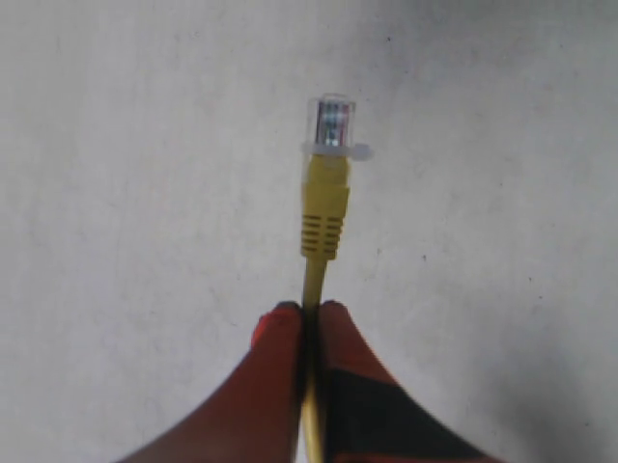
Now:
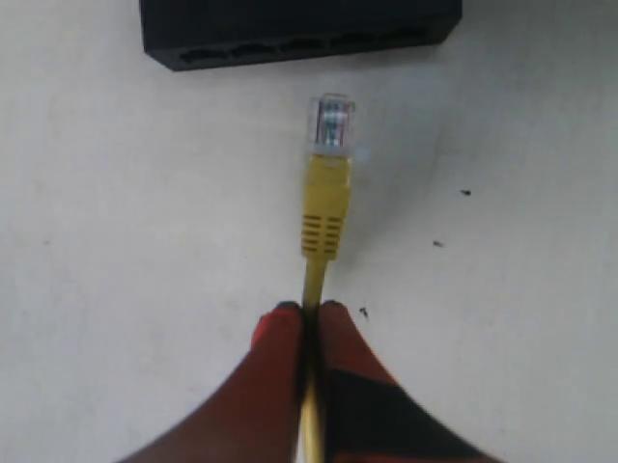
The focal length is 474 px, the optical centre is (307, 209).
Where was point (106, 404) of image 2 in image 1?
[428, 179]
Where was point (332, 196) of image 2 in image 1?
moved
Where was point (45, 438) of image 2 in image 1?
[372, 210]
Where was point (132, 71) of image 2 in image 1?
out of view
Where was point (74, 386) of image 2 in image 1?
[401, 166]
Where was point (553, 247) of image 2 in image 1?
out of view
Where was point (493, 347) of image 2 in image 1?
out of view
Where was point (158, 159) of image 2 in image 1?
out of view
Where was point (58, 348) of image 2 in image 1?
[389, 135]
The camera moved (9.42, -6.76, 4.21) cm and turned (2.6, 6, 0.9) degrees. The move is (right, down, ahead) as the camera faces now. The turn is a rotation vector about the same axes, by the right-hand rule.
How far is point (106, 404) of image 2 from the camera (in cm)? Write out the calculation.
In image 1: (428, 179)
Lens distortion: small
With the camera's turn undone = (428, 179) rotated by (-2.6, -6, -0.9) degrees = (376, 199)
Disparity in x = 376 - 106 = 270 px
Pixels from centre = 376 - 307 = 69 px
Depth = (focal length * move right - pixels from centre * move ahead) / disparity = (474 * 9.42 - 69 * 4.21) / 270 = (4465.08 - 290.49) / 270 = 4174.59 / 270 = 15.5 cm
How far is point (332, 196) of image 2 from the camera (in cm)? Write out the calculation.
In image 1: it moved, so can't triangulate
Estimated depth: about 10.9 cm
